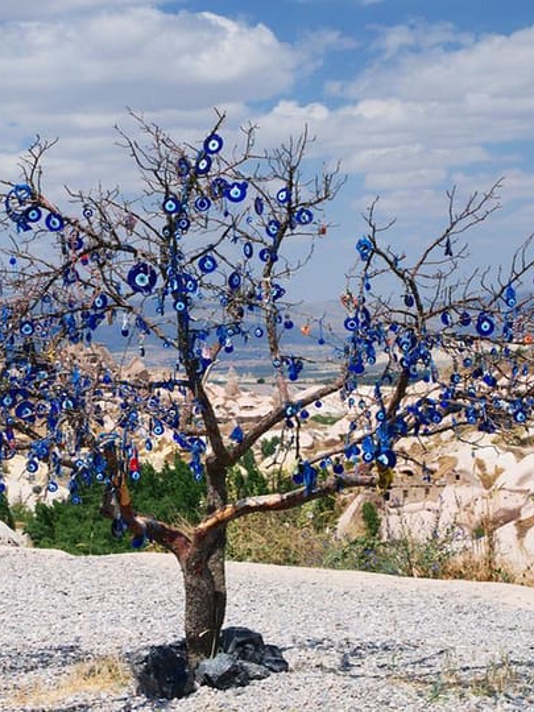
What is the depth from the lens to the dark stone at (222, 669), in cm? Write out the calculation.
Opposite edges: (195, 673), (248, 673)
Real size across the line of sight ≈ 31.2 cm
Size in the image = 248 − 195 = 53 px
Focal length ≈ 1170 px
Distance = focal length × real size ÷ size in the image = 1170 × 31.2 ÷ 53 = 688.8 cm
